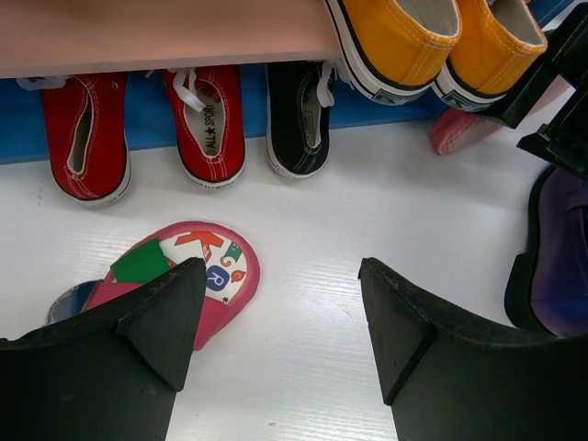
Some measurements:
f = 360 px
Q1. After rotating the image 360 degrees, does the dark purple loafer at column 546, row 299 appear to the left of the pink flip-flop at column 231, row 261? Answer in JSON.
A1. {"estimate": "no"}

Q2. Which half of the photo would a careless crop have to discard to lose the dark purple loafer at column 546, row 299, right or left? Answer in JSON.
A2. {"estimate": "right"}

Q3. After applying np.flipud to the image, which would appear higher, the black shoe at column 300, row 100 or the dark purple loafer at column 546, row 299? Answer in JSON.
A3. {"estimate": "the dark purple loafer"}

